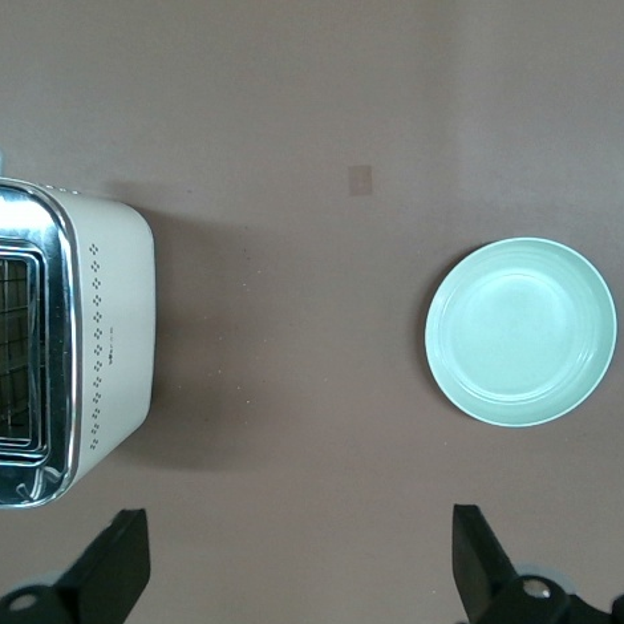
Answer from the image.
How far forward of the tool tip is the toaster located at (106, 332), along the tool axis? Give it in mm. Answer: About 254 mm
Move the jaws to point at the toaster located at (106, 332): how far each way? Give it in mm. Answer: Left: 176 mm, then up: 33 mm
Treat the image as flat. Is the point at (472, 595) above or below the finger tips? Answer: Below
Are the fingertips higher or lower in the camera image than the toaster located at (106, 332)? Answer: Lower
